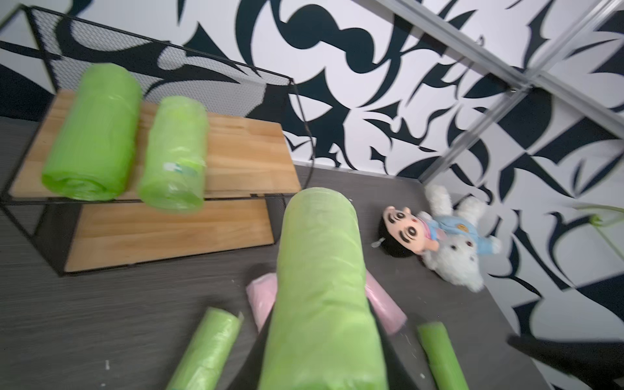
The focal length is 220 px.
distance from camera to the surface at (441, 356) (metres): 0.407
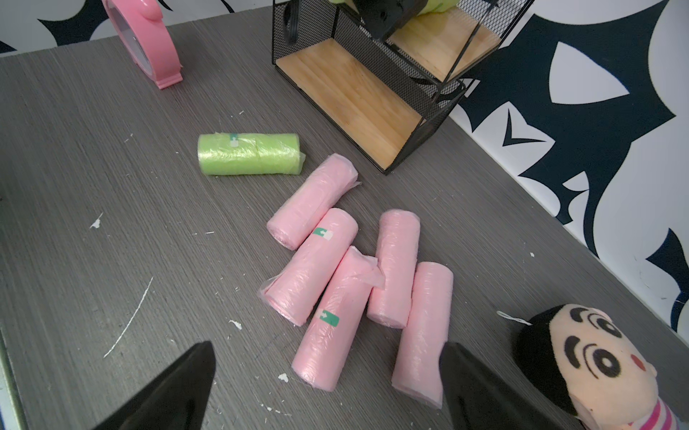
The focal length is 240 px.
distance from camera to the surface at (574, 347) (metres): 0.255
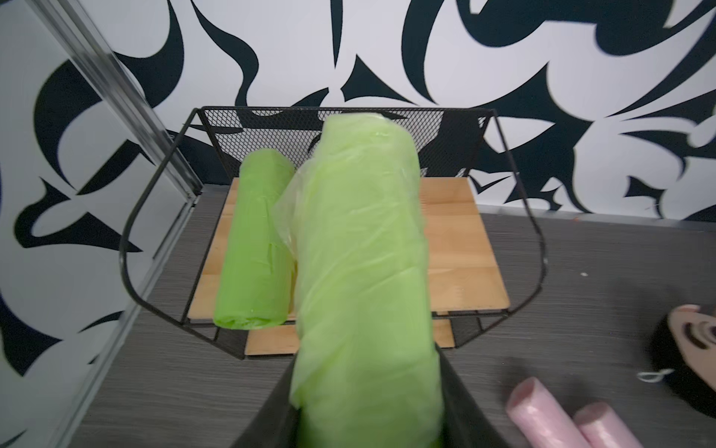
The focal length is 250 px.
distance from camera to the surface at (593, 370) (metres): 0.350
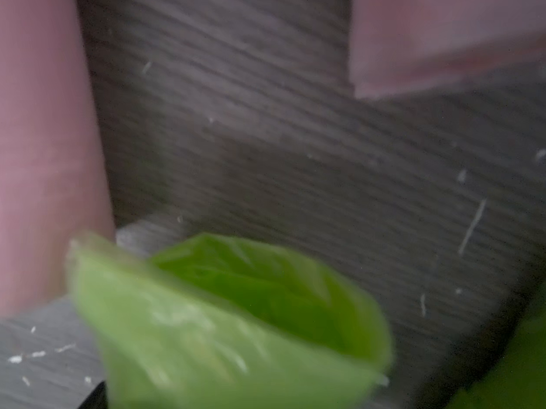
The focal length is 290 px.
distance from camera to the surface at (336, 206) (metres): 0.092
